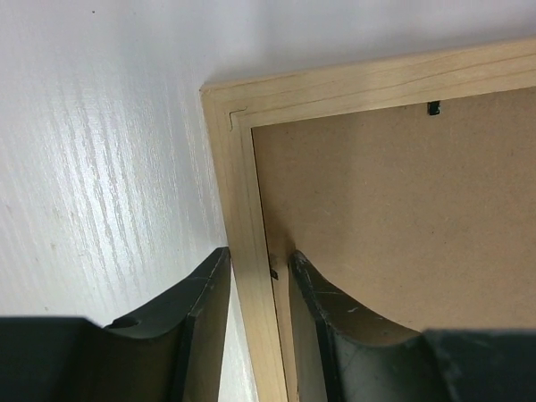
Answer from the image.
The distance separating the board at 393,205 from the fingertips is 6.1 centimeters.
